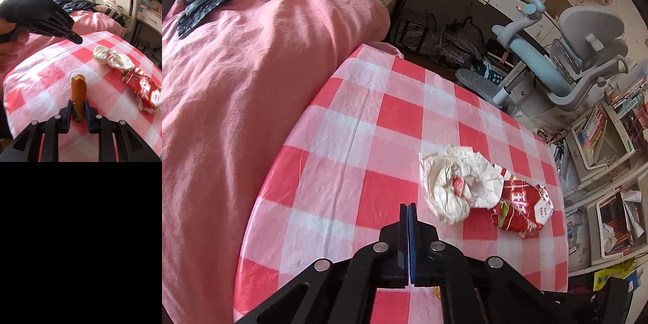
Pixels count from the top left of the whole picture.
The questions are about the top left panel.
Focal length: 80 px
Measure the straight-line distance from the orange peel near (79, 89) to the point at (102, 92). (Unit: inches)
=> ~2.1 in
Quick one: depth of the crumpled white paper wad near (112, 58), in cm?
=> Depth: 16.7 cm.
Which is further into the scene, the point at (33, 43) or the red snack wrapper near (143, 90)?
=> The point at (33, 43) is further.
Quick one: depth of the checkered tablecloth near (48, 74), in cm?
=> Somewhere near 16.5 cm.
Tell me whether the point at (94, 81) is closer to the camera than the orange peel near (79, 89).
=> no
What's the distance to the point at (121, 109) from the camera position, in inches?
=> Roughly 4.8 in.
